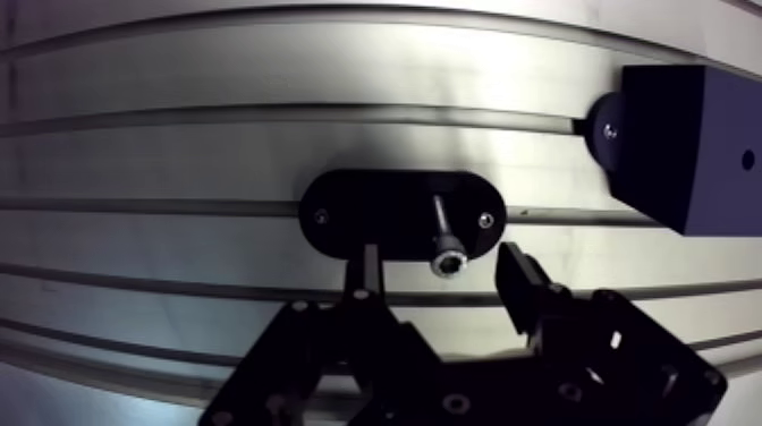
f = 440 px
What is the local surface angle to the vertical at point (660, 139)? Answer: around 2°
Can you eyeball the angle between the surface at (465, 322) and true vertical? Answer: around 90°
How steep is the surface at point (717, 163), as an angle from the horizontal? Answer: around 1°
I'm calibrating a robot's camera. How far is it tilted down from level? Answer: around 73°
